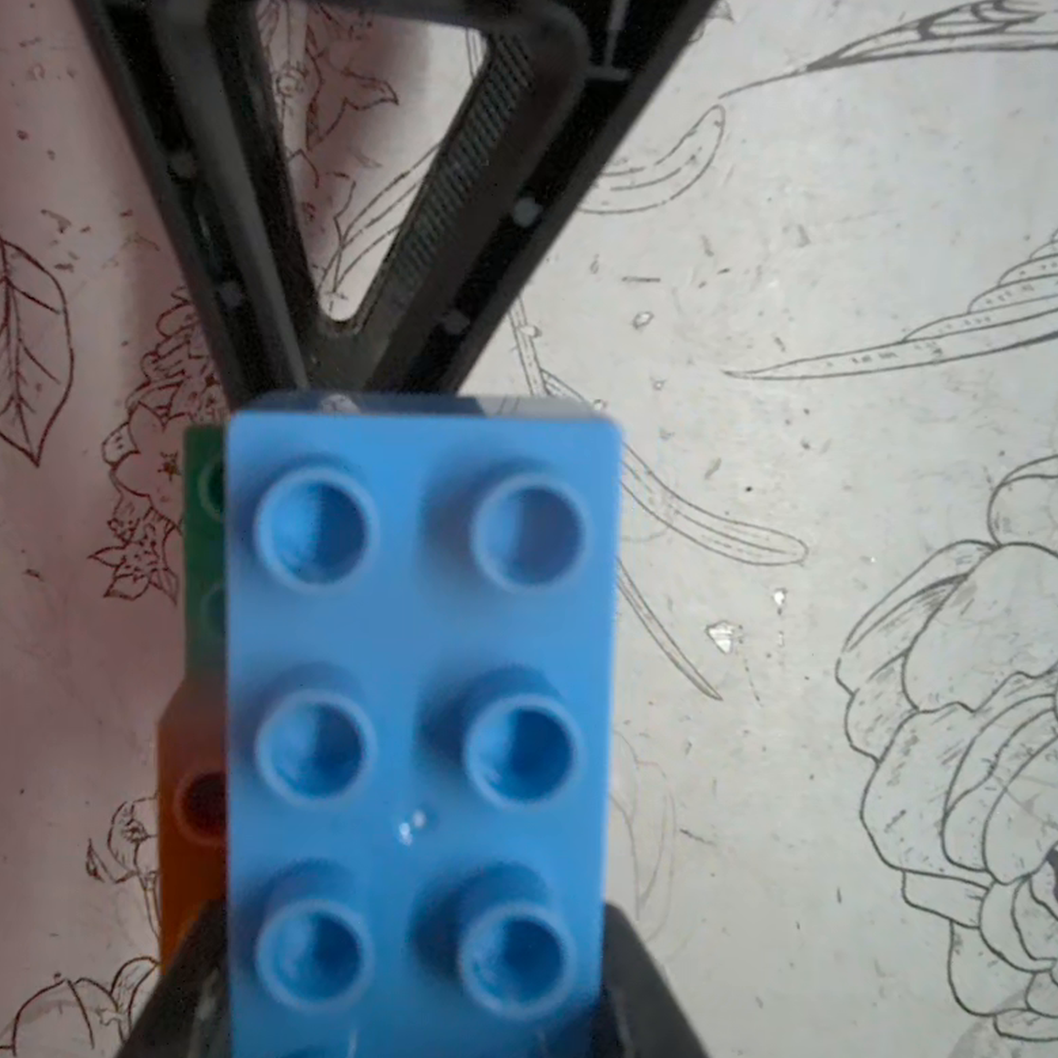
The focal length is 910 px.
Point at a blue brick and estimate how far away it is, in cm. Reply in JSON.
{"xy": [427, 518], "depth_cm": 7.6}
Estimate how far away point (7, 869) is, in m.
0.188
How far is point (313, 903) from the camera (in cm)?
7.7
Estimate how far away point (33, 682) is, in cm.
18.7
